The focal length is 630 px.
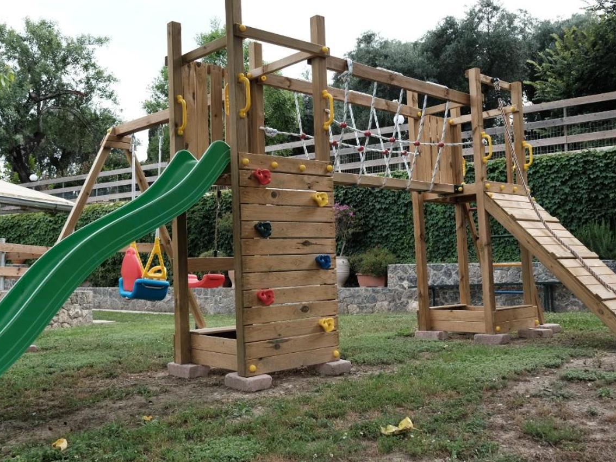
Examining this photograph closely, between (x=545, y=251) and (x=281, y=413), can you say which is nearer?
(x=281, y=413)

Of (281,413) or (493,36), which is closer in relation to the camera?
(281,413)

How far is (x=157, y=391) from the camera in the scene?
196 inches

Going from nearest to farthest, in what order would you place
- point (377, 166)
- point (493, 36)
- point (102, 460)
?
1. point (102, 460)
2. point (377, 166)
3. point (493, 36)

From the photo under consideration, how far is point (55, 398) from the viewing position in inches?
188

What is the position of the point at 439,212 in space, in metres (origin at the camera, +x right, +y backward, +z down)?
(2.76, -13.14, -0.40)

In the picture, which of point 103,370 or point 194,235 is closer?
point 103,370

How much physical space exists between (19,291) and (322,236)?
2.53 meters

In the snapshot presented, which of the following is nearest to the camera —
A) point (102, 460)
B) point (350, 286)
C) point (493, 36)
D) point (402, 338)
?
point (102, 460)

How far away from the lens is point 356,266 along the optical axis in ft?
44.0

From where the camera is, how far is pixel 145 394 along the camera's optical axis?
4798 mm

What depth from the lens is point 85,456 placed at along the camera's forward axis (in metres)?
3.29

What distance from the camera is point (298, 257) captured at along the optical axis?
549cm

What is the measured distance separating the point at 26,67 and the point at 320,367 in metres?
29.5

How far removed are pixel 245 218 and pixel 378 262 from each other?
7.80 metres

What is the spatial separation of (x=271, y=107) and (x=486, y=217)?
24.3 m

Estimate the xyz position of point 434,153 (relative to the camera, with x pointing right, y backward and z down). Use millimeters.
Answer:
(1574, -7757, -969)

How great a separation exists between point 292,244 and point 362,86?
24102 mm

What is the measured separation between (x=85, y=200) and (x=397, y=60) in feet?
74.0

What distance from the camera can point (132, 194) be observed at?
19990mm

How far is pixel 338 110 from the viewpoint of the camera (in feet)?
79.0

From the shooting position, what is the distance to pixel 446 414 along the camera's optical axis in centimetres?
379

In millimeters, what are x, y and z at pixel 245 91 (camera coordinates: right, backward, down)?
(-535, -5365, -1199)
